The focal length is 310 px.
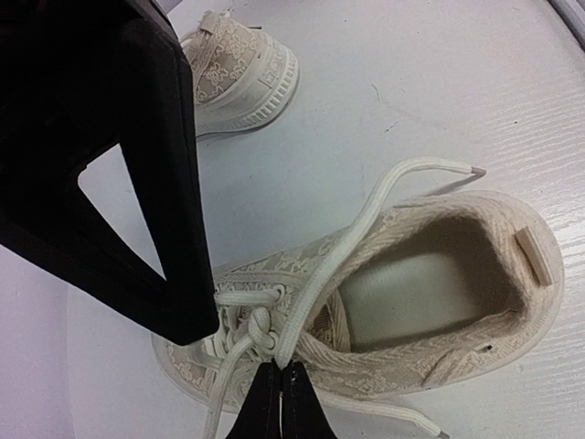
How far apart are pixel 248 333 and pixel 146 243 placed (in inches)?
8.94

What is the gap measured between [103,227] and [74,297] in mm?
484

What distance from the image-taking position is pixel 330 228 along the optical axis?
19.2 centimetres

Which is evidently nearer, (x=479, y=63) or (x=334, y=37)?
(x=479, y=63)

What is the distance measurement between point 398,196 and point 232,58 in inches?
5.63

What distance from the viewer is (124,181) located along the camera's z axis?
0.381 m

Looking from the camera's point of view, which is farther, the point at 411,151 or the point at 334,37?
the point at 334,37

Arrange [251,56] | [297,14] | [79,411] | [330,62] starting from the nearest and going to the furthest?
[251,56]
[330,62]
[297,14]
[79,411]

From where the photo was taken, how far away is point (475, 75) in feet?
0.507

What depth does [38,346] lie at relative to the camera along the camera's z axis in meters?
0.416

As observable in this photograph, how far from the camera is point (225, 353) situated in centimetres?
14.2

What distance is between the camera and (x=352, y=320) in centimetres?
15.9

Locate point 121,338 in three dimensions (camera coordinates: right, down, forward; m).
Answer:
(-0.192, 0.147, 0.312)

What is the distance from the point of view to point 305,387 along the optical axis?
2.92 inches

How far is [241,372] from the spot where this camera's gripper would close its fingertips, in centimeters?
5.4

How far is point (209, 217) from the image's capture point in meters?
0.260

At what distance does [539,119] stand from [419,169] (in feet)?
0.264

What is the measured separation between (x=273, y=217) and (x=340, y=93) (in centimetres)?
10.1

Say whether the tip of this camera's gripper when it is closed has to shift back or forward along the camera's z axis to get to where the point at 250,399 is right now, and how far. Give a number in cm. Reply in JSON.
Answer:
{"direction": "back", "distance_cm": 2.5}

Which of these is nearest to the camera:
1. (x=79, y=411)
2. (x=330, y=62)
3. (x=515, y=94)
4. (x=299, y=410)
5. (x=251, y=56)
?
(x=299, y=410)

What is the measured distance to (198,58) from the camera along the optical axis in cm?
19.9

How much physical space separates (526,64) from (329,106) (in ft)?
0.460

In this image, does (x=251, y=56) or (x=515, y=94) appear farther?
(x=251, y=56)

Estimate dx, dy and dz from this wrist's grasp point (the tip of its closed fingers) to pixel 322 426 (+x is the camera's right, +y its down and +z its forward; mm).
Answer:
(8, -5, -36)

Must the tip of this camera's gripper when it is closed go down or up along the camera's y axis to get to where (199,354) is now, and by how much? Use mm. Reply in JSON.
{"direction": "down", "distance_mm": 28}

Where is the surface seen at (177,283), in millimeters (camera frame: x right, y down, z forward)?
(-26, 16, 70)

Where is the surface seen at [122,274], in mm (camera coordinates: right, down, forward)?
(-42, 16, 73)
